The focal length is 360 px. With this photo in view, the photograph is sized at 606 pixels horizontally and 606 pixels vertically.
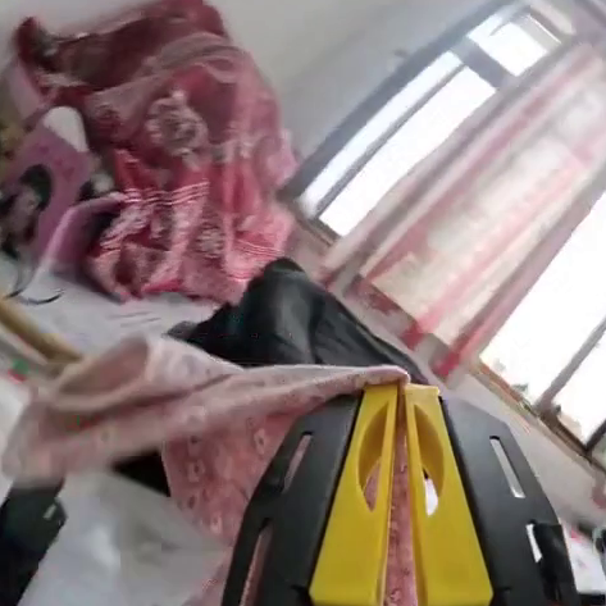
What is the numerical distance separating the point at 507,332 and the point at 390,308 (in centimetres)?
55.0

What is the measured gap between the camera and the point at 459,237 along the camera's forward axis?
1487mm

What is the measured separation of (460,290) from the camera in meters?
1.498

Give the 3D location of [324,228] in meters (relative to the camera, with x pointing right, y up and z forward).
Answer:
(0.086, 0.327, 1.614)

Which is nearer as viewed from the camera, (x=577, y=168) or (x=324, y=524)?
(x=324, y=524)

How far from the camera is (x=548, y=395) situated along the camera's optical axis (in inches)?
54.25

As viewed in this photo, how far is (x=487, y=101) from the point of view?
1.439 m

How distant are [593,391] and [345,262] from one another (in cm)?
135.4

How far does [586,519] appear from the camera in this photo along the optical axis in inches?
46.79

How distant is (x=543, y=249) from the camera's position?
1.385 meters

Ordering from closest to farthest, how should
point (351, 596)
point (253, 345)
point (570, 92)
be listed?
point (351, 596) < point (253, 345) < point (570, 92)

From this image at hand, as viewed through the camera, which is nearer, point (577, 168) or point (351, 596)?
point (351, 596)

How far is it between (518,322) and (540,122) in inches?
38.56

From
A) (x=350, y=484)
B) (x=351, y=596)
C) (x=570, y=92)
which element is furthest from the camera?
(x=570, y=92)

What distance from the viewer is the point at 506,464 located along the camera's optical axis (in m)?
0.072

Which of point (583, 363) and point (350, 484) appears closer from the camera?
point (350, 484)

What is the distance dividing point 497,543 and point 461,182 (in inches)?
65.58

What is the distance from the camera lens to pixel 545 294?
1.397 meters

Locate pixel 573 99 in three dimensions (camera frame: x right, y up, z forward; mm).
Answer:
(1201, 1101, 1329)

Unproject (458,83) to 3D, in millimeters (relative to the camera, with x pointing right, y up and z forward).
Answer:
(640, 1078, 1483)

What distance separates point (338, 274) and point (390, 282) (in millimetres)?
226

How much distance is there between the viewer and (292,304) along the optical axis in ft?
1.644

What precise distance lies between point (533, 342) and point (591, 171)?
0.905 m
